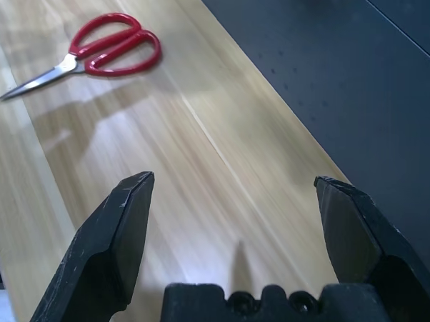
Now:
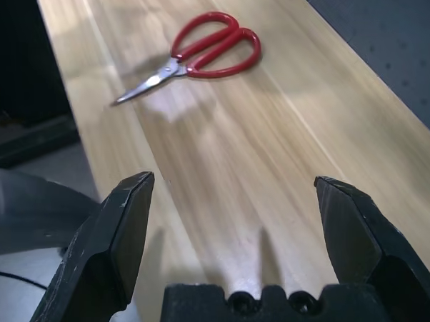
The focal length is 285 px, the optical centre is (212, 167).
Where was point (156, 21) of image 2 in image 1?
[58, 18]
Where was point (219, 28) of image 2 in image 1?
[122, 29]
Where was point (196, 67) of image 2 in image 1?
[96, 65]
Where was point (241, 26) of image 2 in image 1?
[143, 29]
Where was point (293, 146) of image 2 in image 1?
[186, 140]
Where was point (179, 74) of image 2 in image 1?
[77, 71]
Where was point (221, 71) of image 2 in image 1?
[121, 69]
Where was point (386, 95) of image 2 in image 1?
[272, 96]
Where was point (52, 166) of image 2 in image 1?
out of view
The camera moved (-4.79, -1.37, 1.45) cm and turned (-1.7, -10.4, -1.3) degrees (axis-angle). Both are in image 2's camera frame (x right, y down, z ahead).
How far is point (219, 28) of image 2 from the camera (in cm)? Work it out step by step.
Same point in image 1: (122, 29)
Lens distortion: small
With the camera's turn undone = (122, 29) rotated by (1.7, 10.4, 1.3) degrees = (179, 23)
Shift in x = 179 − 219 = -40 px
Pixels from centre = 179 − 212 = -33 px
Depth = (focal length × move right − pixels from centre × move ahead) / shift = (285 × (-4.79) − (-33) × 1.45) / (-40) = (-1365.15 − (-47.85)) / (-40) = -1317.3 / (-40) = 32.9 cm
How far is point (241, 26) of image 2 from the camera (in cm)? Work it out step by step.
Same point in image 1: (143, 29)
Lens distortion: small
With the camera's turn undone = (143, 29) rotated by (1.7, 10.4, 1.3) degrees = (199, 21)
Shift in x = 199 − 241 = -42 px
Pixels from centre = 199 − 212 = -13 px
Depth = (focal length × move right − pixels from centre × move ahead) / shift = (285 × (-4.79) − (-13) × 1.45) / (-42) = (-1365.15 − (-18.85)) / (-42) = -1346.3 / (-42) = 32.1 cm
